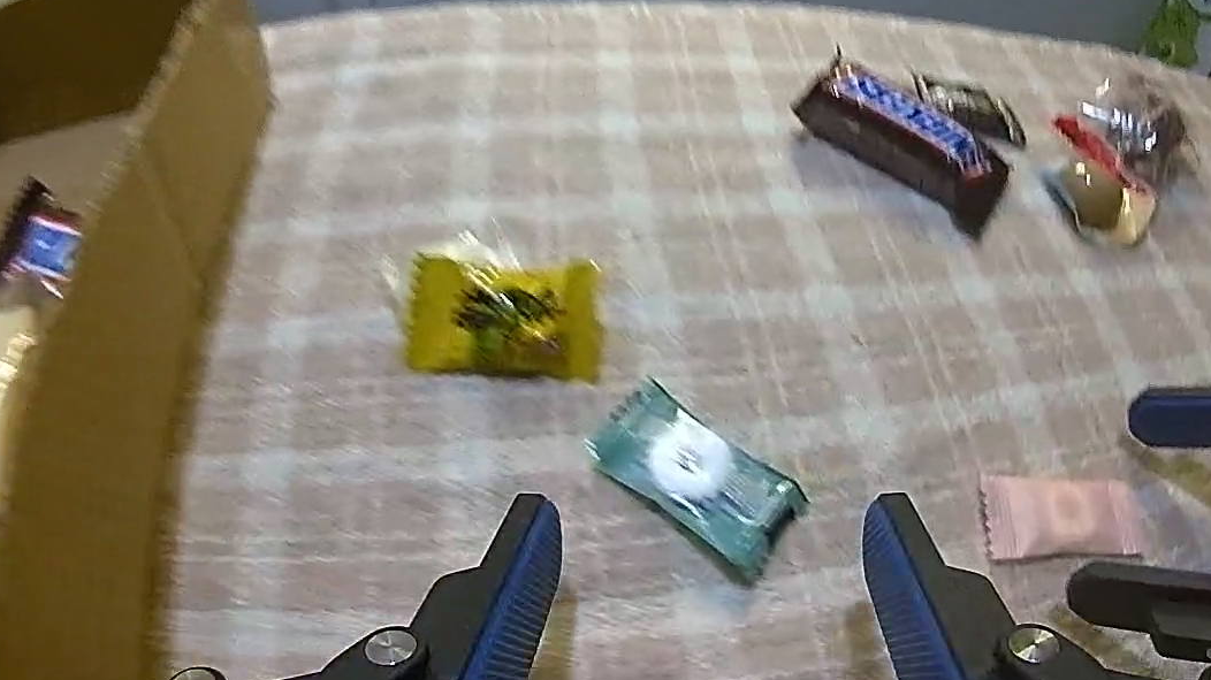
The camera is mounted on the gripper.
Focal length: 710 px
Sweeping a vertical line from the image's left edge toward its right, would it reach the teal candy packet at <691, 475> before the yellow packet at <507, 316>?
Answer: no
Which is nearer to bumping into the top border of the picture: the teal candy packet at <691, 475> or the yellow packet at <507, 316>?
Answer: the yellow packet
